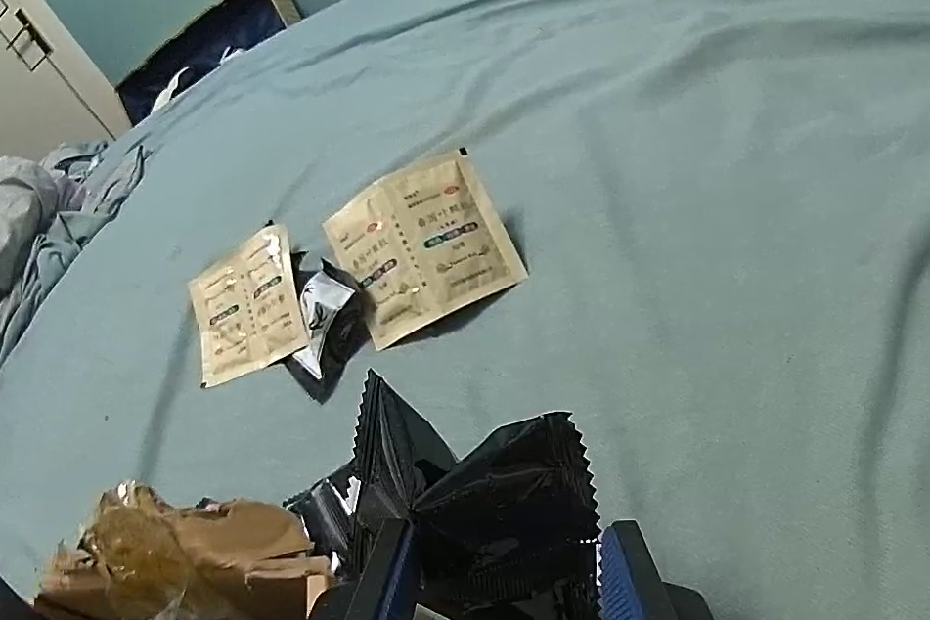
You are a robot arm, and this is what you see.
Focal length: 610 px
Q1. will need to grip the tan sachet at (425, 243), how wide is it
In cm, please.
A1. 7.9 centimeters

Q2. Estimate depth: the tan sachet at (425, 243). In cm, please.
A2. 28.7 centimeters

